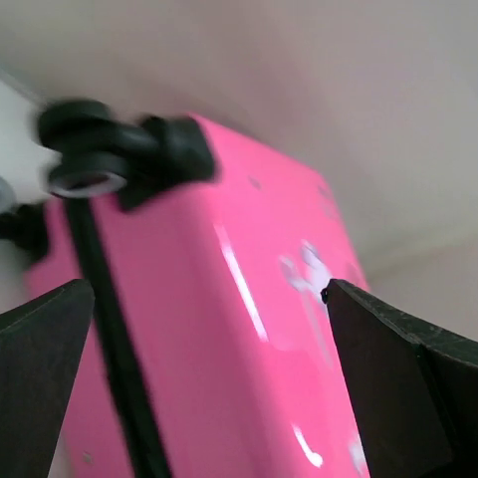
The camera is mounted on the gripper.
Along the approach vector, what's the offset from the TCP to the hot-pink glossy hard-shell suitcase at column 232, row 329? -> 36 mm
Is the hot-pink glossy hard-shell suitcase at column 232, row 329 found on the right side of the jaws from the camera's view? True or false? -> true
